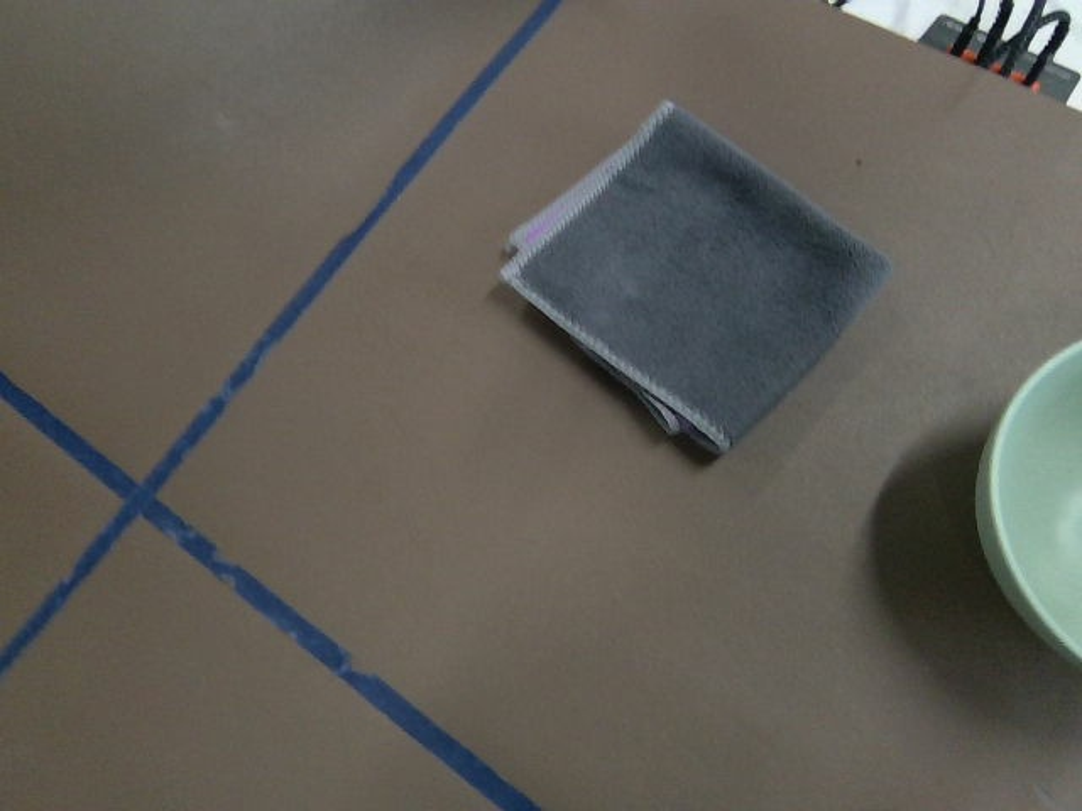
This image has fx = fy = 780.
Give your best guess for how wide the grey cloth is.
Options: 23 cm | 7 cm | 13 cm | 4 cm
13 cm
From this vantage point, how far off is the grey cloth?
Options: 19 cm | 34 cm | 60 cm | 11 cm
34 cm
